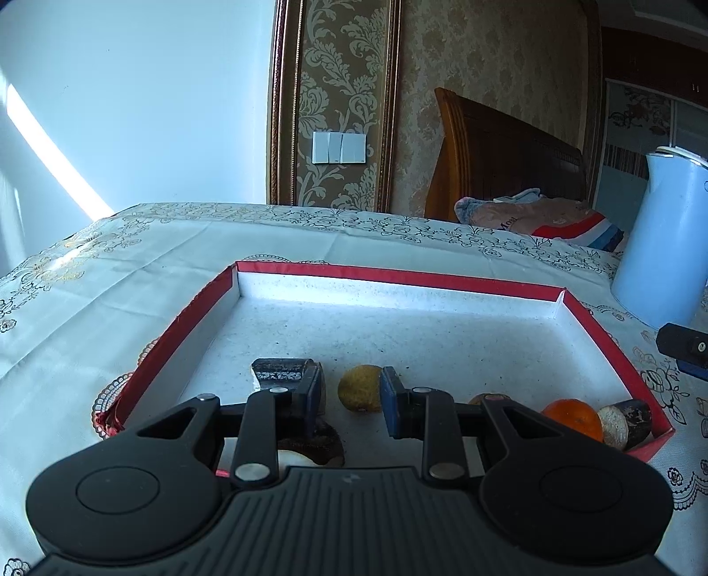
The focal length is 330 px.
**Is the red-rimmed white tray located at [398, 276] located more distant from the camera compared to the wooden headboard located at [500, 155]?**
No

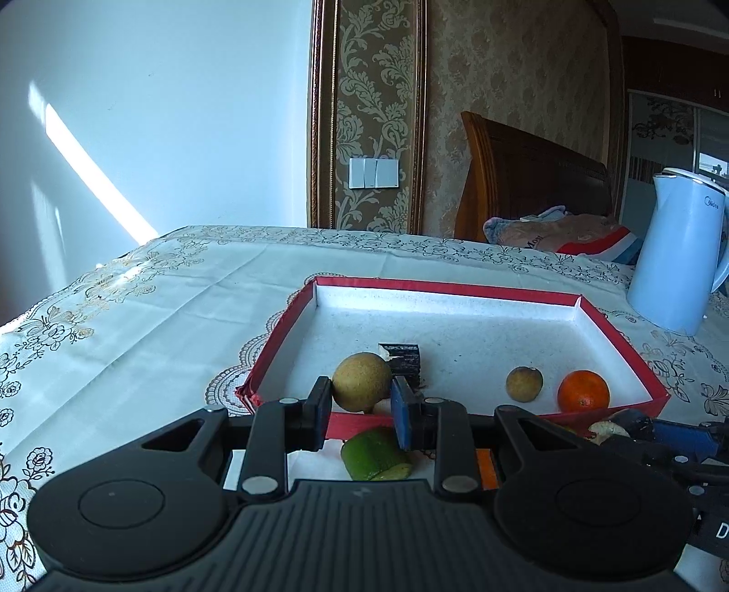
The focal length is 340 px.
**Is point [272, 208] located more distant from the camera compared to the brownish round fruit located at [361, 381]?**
Yes

